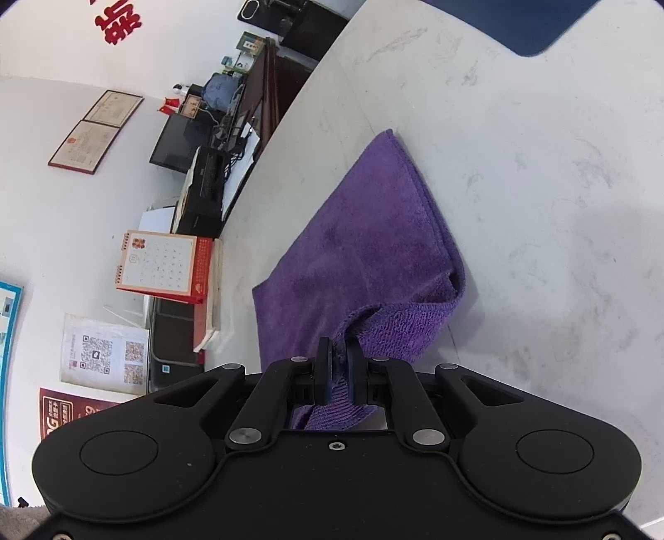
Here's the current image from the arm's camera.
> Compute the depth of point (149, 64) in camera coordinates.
~1.452 metres
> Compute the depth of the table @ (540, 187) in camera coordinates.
~0.153 metres
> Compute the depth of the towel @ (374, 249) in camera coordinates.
~0.263 metres
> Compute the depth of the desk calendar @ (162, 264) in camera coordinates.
~0.734 metres
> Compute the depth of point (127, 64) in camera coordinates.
~1.388 metres
